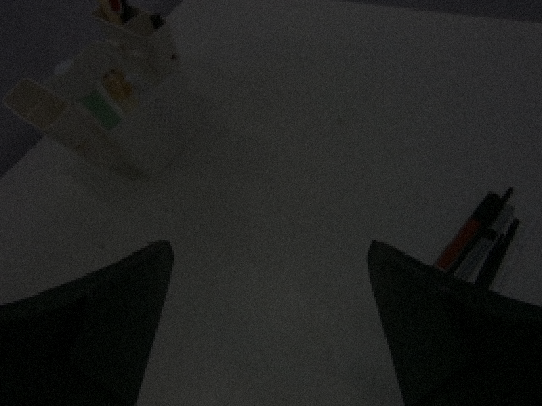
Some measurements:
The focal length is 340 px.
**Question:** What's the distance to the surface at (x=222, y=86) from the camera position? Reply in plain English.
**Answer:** The camera is separated from the surface at (x=222, y=86) by 53.7 centimetres.

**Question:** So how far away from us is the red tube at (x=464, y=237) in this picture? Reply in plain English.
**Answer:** The red tube at (x=464, y=237) lies at roughly 32.0 centimetres from the camera.

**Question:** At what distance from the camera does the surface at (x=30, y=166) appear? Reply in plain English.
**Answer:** From the lens, the surface at (x=30, y=166) is about 55.2 centimetres away.

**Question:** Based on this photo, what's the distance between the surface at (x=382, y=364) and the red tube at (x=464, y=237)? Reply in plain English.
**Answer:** The straight-line distance between the surface at (x=382, y=364) and the red tube at (x=464, y=237) is 14.4 centimetres.

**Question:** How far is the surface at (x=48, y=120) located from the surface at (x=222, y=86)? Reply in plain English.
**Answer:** The direct distance between the surface at (x=48, y=120) and the surface at (x=222, y=86) works out to 25.1 centimetres.

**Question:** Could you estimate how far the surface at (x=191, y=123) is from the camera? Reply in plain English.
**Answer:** The surface at (x=191, y=123) has a depth from the camera of 47.8 centimetres.

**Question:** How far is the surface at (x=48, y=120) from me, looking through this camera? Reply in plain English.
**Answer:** The distance between the camera and the surface at (x=48, y=120) comes out to 40.2 centimetres.

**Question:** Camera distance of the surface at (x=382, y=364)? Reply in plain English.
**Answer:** The depth of the surface at (x=382, y=364) is 29.0 centimetres.

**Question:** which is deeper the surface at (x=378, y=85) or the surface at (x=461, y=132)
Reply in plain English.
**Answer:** Between the surface at (x=378, y=85) and the surface at (x=461, y=132), the more distant from the lens is the surface at (x=378, y=85).

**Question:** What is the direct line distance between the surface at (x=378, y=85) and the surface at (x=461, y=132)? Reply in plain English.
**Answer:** Measured in 3D, the distance from the surface at (x=378, y=85) to the surface at (x=461, y=132) is 13.0 centimetres.

